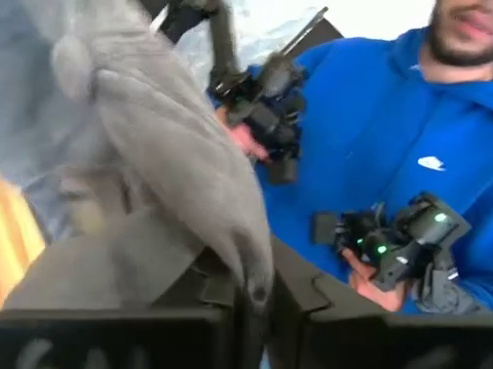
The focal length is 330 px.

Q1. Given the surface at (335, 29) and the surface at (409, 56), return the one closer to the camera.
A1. surface at (409, 56)

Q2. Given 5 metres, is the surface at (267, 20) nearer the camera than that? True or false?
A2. True

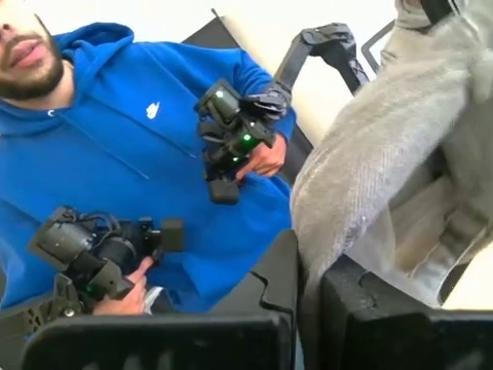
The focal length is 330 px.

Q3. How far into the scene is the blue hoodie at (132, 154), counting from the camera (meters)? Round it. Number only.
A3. 0.70

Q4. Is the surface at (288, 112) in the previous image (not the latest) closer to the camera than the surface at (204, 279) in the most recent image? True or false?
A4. True

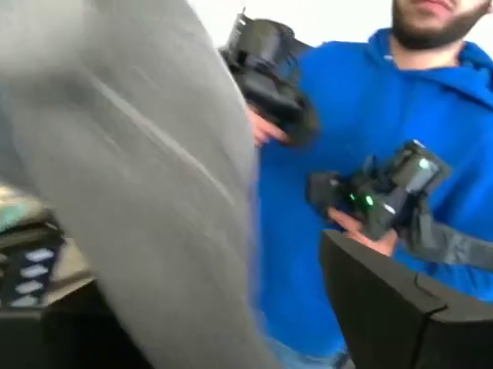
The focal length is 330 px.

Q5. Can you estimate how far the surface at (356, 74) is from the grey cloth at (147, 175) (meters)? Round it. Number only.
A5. 0.73

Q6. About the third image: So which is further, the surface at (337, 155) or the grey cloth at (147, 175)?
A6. surface at (337, 155)

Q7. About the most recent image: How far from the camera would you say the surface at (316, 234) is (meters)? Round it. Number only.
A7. 0.71

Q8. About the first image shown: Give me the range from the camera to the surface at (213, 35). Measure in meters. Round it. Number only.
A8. 0.66

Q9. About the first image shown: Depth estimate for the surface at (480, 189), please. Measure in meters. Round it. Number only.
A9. 0.58

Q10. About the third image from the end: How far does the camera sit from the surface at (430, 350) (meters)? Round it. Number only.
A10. 0.04

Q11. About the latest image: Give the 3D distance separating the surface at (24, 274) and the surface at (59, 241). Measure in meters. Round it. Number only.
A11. 0.09

